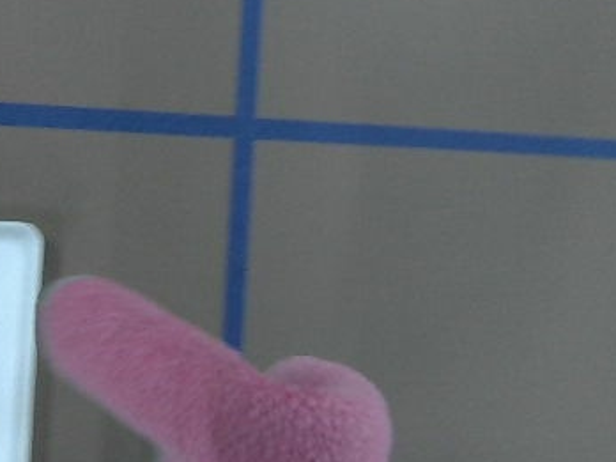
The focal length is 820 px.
**How far from the camera would you say point 146,314 is?
A. 19 cm
B. 10 cm**
A. 19 cm

**What's the z-distance of point 457,52 from the camera?
A. 72 cm
B. 41 cm**
B. 41 cm

**Compute the norm of the vector from point 464,38 to point 7,52.
A. 44 cm
B. 89 cm
C. 22 cm**
C. 22 cm

**I'd like the distance from the camera to point 98,34.
A. 55 cm
B. 36 cm
C. 84 cm**
B. 36 cm

**Find the depth of point 22,450.
A. 19 cm
B. 66 cm
C. 10 cm
D. 35 cm**
D. 35 cm

**Point 464,38 nearer to the lens than point 7,52?
A. Yes
B. No**
B. No

**Checking: how far is point 608,222 from my camera right now?
A. 91 cm
B. 392 cm
C. 44 cm
D. 189 cm**
C. 44 cm

